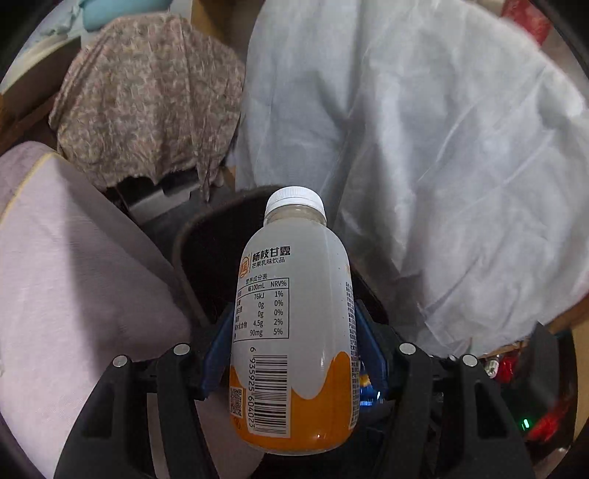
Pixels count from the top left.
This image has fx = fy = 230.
> please estimate depth for the floral cloth
(Unit: centimetres) Digits only. (Use "n/a" if it's out of view.)
39.3
> which is deeper pixel (399, 369) or pixel (229, 144)
pixel (229, 144)
> Estimate how far from the lens the dark brown trash bin seen at (191, 251) is. (Unit: centimetres) Digits only. (Use "n/a" if it's out of view.)
29.2
> Looking at this photo, is the pale grey sheet seen at (423, 147) or pixel (421, 367) farther from where the picture was taken? (Use "n/a" if it's out of view.)
pale grey sheet seen at (423, 147)
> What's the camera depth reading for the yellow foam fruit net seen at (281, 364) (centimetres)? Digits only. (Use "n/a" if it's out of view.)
n/a
